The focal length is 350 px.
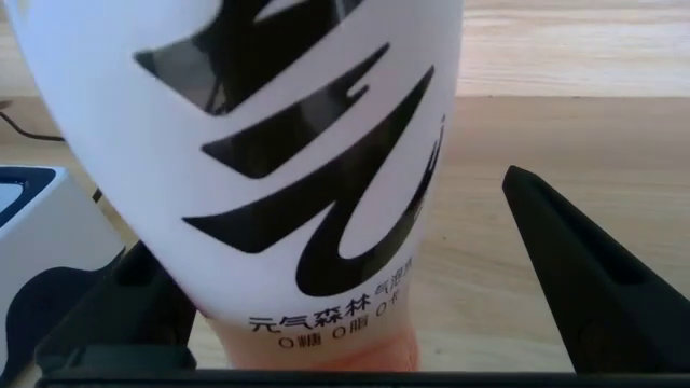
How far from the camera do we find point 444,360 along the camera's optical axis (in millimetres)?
179

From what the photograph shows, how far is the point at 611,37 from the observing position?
33.1 cm

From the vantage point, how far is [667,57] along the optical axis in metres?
0.333

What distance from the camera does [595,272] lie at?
0.079m

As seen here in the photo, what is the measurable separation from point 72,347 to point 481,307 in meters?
0.192

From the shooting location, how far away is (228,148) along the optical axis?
48mm

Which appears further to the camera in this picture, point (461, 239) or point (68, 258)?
point (461, 239)

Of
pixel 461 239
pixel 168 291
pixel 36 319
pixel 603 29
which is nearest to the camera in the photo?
pixel 168 291

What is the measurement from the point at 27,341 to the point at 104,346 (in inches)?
6.47

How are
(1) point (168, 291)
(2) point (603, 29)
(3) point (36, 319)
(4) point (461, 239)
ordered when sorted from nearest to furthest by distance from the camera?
(1) point (168, 291), (3) point (36, 319), (4) point (461, 239), (2) point (603, 29)

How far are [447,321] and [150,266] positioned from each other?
163mm

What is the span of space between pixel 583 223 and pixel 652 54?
14.27 inches

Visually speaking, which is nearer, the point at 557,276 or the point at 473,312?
the point at 557,276

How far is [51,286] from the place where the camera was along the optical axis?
18.2 centimetres

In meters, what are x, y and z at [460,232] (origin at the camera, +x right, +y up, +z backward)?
(0.083, -0.027, -0.252)

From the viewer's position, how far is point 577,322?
0.084m

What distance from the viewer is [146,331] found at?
0.224 ft

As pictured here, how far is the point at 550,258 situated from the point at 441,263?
137mm

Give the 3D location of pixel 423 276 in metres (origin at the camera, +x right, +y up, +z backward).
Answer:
(0.049, -0.051, -0.222)

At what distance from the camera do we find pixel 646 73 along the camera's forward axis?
34.4cm

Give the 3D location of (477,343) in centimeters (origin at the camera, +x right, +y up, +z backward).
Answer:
(6.9, -7.8, -18.5)

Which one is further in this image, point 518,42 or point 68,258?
point 518,42

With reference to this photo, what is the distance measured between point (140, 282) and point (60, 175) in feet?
0.506
